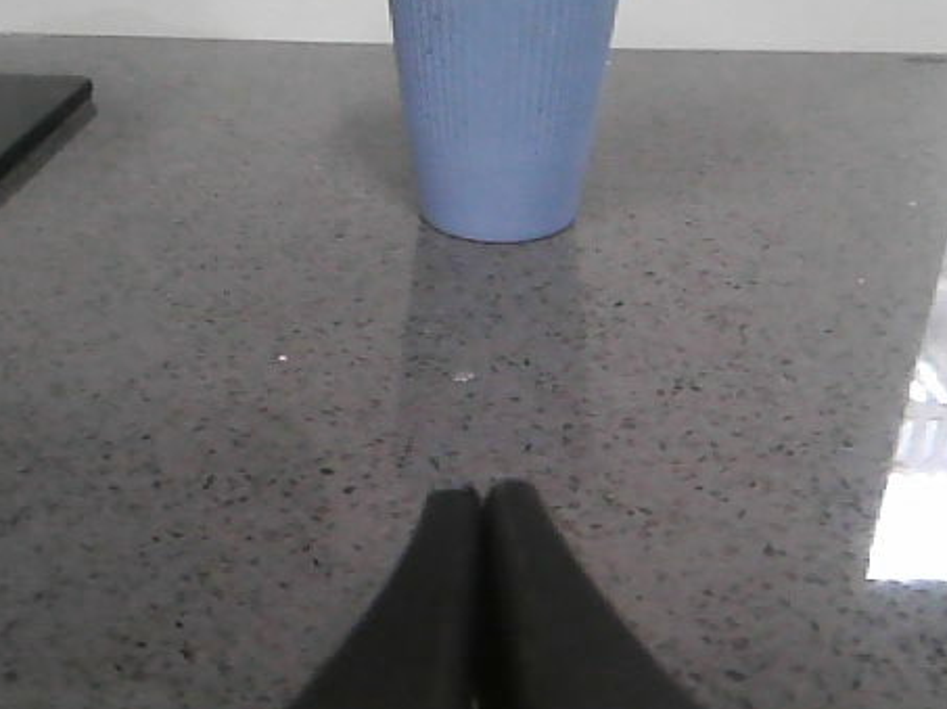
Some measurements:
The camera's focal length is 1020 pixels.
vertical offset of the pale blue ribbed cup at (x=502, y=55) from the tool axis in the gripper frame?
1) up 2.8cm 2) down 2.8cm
1) up 2.8cm
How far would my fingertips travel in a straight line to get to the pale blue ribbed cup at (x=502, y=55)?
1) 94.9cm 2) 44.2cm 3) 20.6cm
3) 20.6cm
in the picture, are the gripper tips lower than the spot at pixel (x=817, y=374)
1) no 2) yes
2) yes
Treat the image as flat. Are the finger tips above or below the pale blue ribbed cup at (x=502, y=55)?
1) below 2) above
1) below
